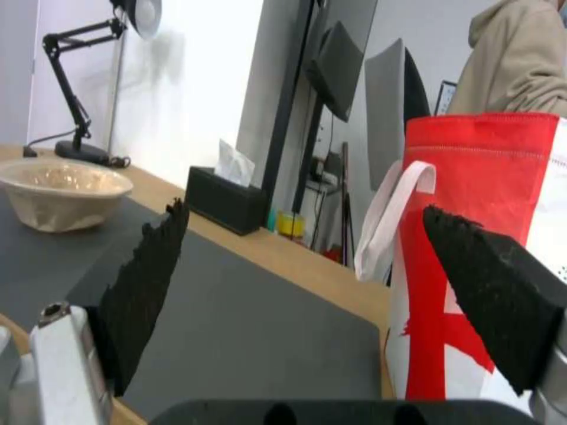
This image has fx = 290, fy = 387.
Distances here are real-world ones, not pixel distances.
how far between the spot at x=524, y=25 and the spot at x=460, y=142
Close to 0.968 metres.
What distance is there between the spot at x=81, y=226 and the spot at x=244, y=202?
I get 0.376 metres.
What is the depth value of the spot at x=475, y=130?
Looks like 0.247 metres.
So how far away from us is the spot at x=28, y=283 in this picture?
Around 0.368 metres.
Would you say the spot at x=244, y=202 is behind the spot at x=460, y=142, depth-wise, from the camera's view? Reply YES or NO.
YES.
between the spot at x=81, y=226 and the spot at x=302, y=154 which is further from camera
Looks like the spot at x=302, y=154.
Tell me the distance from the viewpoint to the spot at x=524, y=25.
Maybe 0.896 metres.
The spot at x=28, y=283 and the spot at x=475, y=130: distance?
The distance is about 0.533 metres.
